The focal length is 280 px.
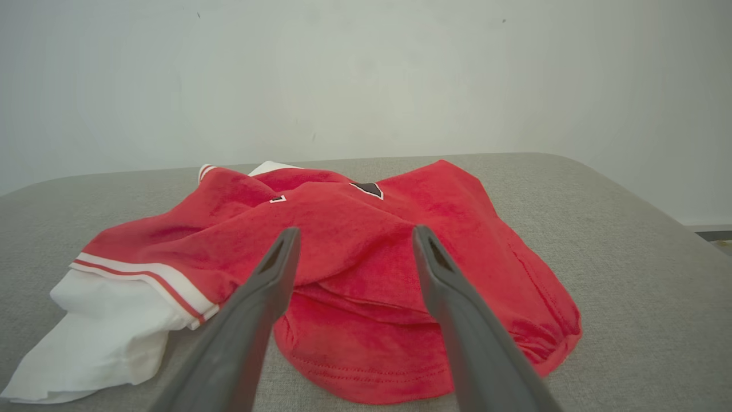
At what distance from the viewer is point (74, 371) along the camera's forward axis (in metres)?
0.167

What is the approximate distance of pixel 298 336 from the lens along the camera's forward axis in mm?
168

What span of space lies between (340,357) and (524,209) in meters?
0.260

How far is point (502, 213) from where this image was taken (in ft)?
0.999

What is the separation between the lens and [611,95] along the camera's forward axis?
57.8 centimetres

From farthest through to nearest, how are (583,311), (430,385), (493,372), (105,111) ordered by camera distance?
(105,111)
(583,311)
(430,385)
(493,372)

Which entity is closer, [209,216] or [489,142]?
[209,216]

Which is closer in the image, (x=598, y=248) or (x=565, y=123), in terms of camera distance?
(x=598, y=248)

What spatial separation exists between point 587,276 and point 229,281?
0.919ft

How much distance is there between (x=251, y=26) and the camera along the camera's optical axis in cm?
53.0

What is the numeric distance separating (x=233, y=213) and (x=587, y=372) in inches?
10.66

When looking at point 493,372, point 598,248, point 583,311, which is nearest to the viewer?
point 493,372

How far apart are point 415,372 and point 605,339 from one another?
135mm

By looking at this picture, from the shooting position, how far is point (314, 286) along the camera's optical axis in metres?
0.195

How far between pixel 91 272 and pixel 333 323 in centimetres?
20.7

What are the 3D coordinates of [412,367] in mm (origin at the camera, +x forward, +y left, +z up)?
(174, -28, -87)

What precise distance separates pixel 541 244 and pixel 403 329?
16.4cm

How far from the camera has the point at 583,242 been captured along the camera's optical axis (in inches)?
10.41

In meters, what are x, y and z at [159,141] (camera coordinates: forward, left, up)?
(0.647, 0.492, 0.205)

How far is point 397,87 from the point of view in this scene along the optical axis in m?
0.584

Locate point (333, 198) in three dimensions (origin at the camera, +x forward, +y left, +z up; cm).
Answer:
(20.8, 2.5, 2.2)

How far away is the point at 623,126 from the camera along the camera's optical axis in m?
0.611
